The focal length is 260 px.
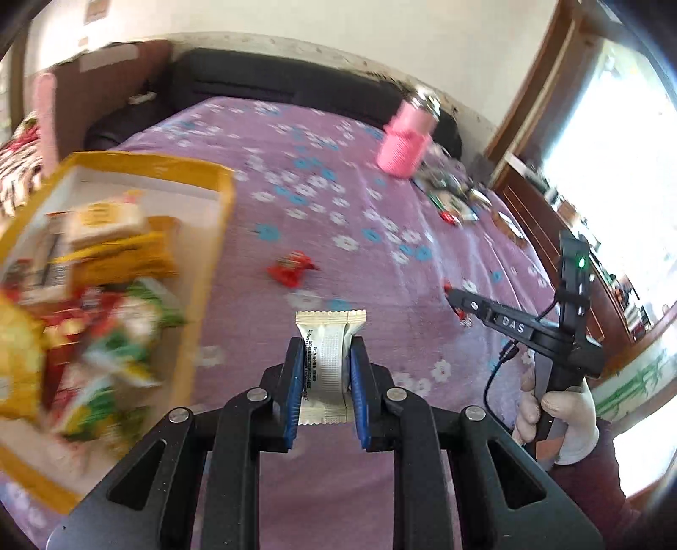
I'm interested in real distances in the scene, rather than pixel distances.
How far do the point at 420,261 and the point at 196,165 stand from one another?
0.289 m

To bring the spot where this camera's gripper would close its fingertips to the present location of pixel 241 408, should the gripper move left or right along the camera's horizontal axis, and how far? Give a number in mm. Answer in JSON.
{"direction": "left", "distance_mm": 25}

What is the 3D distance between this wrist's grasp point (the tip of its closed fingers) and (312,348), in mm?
18

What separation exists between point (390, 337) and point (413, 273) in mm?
100

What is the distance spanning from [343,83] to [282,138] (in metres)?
1.117

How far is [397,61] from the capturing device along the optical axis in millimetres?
1182

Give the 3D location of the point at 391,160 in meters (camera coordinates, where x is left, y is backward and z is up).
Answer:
(-0.123, -0.449, 0.221)

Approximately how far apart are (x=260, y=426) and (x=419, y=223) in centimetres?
35.8

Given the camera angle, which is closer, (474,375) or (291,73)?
(474,375)

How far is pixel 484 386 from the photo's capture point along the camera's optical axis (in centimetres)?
22.0

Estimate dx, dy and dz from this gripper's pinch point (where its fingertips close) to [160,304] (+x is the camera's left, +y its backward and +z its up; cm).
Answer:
(10.1, -0.6, 1.8)

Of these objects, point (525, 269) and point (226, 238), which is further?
point (525, 269)

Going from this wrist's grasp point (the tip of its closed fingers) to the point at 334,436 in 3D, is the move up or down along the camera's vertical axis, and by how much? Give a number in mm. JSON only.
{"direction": "down", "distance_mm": 76}

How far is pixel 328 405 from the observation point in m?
0.106

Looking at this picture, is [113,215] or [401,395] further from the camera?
[113,215]

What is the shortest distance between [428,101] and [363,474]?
20.52 inches

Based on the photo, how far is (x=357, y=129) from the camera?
22.51 inches

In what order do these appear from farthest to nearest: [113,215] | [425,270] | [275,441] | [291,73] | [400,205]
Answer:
[291,73]
[400,205]
[425,270]
[113,215]
[275,441]

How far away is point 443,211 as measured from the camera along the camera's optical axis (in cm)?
42.4

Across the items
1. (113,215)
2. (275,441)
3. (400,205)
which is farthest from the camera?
(400,205)

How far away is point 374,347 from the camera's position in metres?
0.217

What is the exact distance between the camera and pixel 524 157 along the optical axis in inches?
42.16

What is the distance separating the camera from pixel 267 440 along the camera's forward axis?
64 millimetres

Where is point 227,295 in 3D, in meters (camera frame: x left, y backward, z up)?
(0.081, -0.204, -0.014)

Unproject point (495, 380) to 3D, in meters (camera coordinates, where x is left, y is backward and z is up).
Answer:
(-0.189, -0.229, -0.115)

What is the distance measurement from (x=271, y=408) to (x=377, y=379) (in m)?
0.038

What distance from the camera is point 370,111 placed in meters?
1.262
